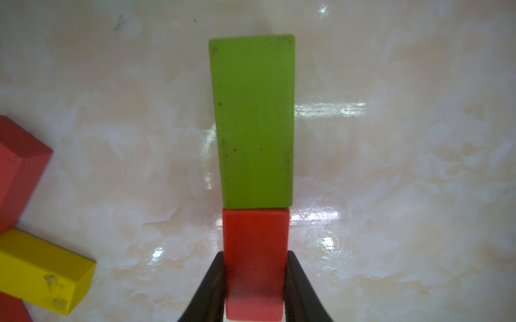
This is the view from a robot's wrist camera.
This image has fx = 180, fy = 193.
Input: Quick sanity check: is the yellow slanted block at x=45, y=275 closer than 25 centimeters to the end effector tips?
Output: Yep.
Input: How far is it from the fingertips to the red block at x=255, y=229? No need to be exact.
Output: The fingertips are 0.03 meters from the red block at x=255, y=229.
